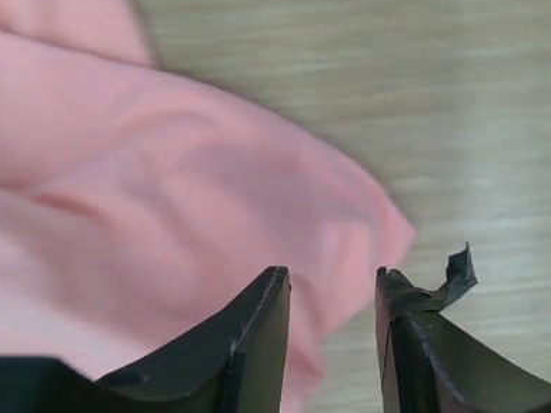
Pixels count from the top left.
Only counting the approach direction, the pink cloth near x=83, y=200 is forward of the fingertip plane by 8.3 cm.
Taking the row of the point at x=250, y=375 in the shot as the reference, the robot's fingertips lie above it.
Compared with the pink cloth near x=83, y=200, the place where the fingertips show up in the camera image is lower.
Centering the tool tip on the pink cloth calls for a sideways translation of 11.3 cm left.
